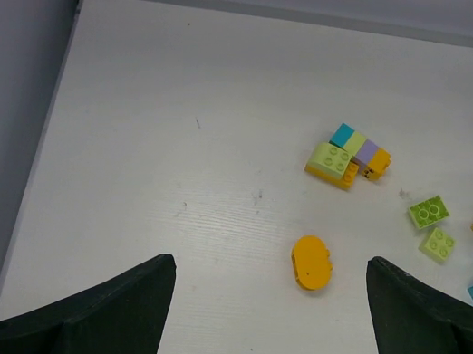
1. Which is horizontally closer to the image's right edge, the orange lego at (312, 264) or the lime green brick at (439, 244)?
the lime green brick
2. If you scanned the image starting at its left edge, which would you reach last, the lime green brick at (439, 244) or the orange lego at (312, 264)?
the lime green brick
